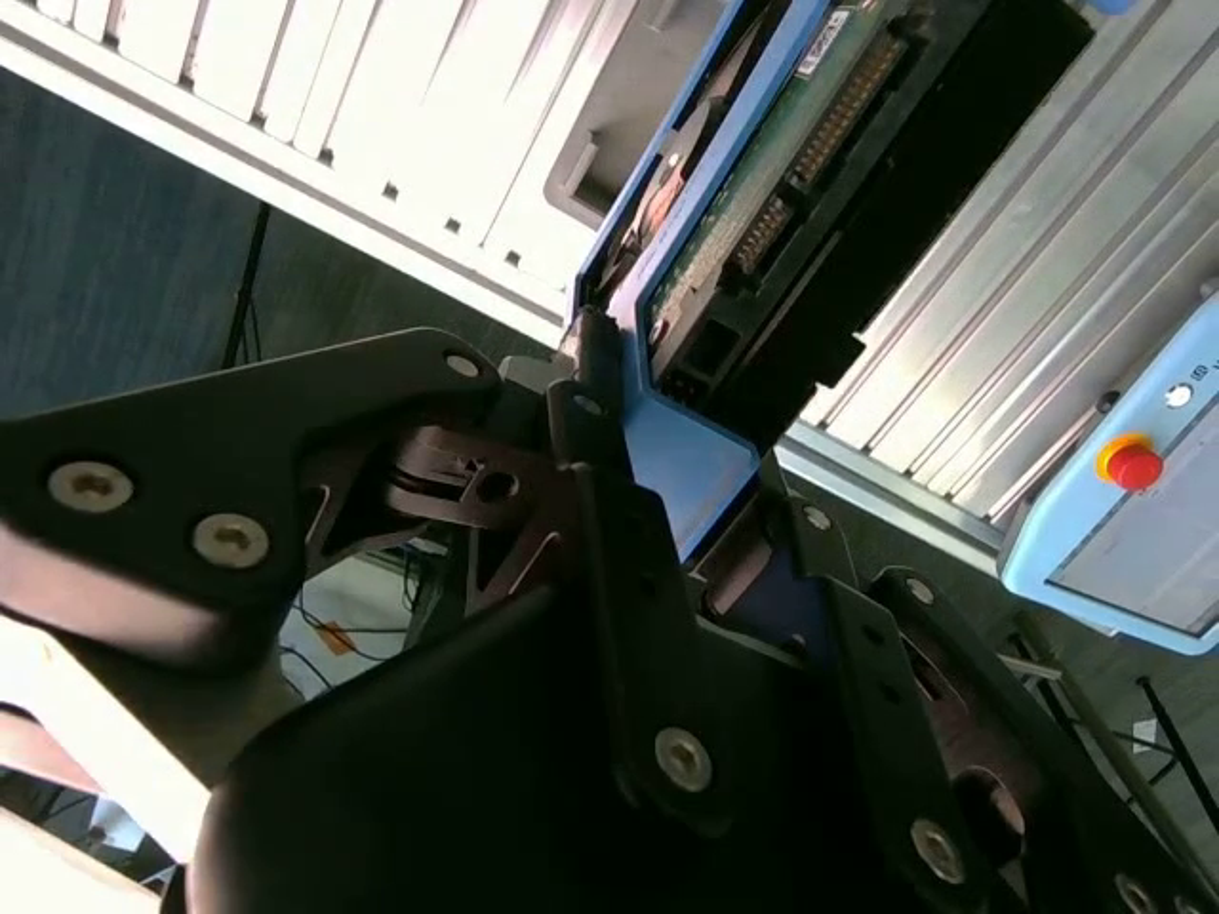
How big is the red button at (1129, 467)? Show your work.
Actual span: about 3.7 cm
Edge pixels: (1129, 435), (1129, 492)
Apparent span = 492 - 435 = 57 px
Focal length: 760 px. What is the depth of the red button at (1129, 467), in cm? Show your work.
Distance from the camera = focal length * actual span / apparent span = 760 * 3.7 / 57 = 49.3 cm
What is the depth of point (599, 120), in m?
0.414
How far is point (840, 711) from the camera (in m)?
0.084
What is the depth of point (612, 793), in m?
0.066
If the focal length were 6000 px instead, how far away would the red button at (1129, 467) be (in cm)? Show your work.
Distance from the camera = focal length * actual span / apparent span = 6000 * 3.7 / 57 = 389.5 cm
